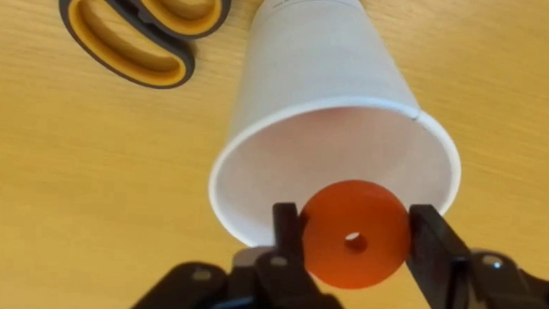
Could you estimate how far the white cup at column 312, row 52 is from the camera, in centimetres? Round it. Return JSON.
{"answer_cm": 18}
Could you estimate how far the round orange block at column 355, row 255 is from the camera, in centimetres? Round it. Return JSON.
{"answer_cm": 17}
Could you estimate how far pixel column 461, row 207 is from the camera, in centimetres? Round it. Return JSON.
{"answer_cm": 36}
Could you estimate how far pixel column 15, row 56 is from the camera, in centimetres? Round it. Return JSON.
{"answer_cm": 26}
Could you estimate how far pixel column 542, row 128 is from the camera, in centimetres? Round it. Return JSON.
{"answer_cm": 31}
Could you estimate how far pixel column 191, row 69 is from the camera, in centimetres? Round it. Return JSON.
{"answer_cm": 26}
